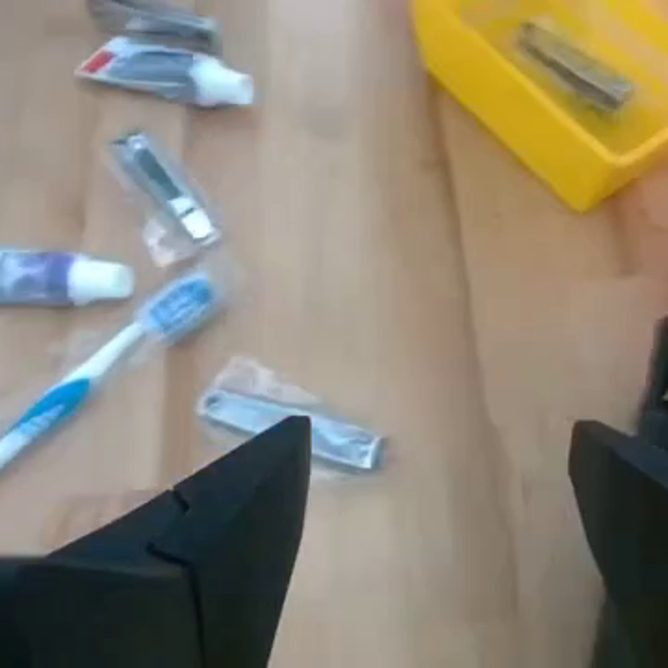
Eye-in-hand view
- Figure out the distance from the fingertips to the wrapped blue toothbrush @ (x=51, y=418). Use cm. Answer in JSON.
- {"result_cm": 20.7}
